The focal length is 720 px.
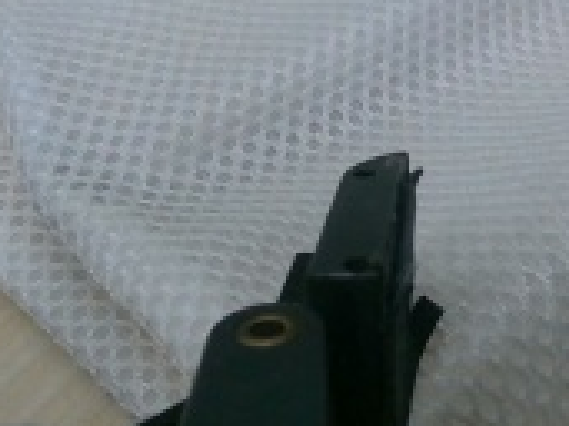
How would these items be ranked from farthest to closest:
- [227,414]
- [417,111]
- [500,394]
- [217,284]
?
[417,111]
[217,284]
[500,394]
[227,414]

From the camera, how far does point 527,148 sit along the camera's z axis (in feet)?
0.507

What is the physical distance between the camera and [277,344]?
6.9 centimetres

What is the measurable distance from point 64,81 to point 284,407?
135 mm

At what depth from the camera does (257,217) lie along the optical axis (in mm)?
151

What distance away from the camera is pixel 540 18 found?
0.574 ft

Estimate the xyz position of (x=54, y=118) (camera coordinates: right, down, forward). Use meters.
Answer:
(-0.049, -0.021, 0.172)

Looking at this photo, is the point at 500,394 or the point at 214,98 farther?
the point at 214,98

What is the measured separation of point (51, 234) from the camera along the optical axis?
16.4 centimetres

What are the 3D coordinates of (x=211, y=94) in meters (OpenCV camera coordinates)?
(-0.016, -0.027, 0.171)

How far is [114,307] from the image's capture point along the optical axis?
5.95 inches

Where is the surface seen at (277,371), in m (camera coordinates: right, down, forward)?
(0.000, 0.014, 0.066)

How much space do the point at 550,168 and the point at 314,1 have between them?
0.250ft

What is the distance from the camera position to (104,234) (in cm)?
15.2

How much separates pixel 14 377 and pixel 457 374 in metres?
0.090

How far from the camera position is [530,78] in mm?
167

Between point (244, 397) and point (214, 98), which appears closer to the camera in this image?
point (244, 397)

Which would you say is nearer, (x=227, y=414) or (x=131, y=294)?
(x=227, y=414)

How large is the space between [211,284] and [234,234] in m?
0.019

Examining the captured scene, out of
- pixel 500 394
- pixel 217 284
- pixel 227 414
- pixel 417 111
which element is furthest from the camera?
pixel 417 111

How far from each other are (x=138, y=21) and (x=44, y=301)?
7.2cm

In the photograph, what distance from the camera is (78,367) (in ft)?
0.501
